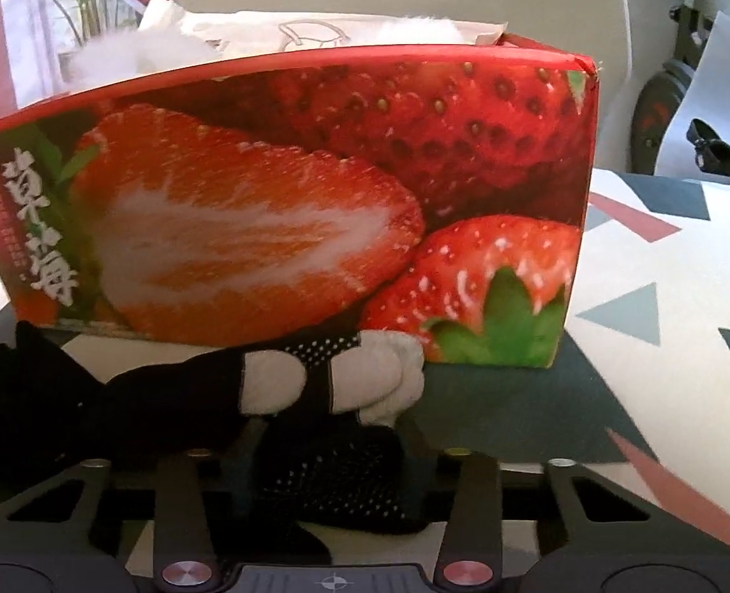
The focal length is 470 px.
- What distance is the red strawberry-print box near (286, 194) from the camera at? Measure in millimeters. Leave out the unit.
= 177
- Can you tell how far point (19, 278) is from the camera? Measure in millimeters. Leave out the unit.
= 230
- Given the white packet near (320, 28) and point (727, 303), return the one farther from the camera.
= white packet near (320, 28)
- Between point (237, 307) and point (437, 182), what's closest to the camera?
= point (437, 182)
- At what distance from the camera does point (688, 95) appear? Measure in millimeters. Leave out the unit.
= 942
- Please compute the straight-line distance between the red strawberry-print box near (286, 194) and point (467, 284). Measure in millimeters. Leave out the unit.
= 78
